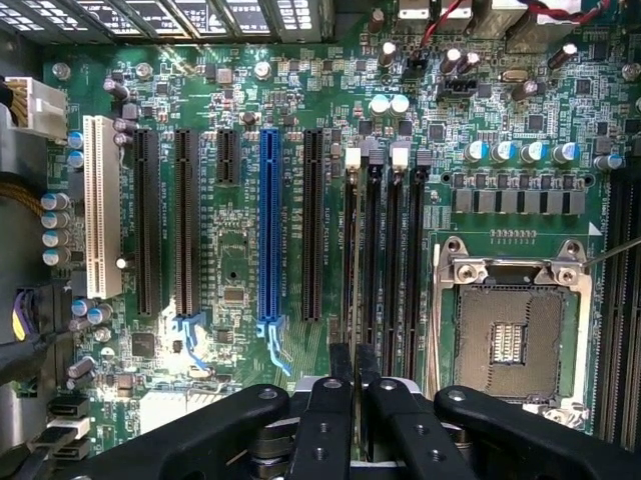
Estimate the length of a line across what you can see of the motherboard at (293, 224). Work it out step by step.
Real size ≈ 26.3 cm
Edges: (65, 234), (607, 212)
Apparent size = sqrt((607 - 65)^2 + (234 - 212)^2) = 542 px
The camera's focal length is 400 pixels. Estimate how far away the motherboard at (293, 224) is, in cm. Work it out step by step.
Depth = focal length * real size / apparent size = 400 * 26.3 / 542 = 19.4 cm
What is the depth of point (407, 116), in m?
0.185
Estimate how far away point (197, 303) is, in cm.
19.2
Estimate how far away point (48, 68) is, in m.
0.191
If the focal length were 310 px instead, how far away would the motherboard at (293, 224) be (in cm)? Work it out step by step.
Depth = focal length * real size / apparent size = 310 * 26.3 / 542 = 15.0 cm
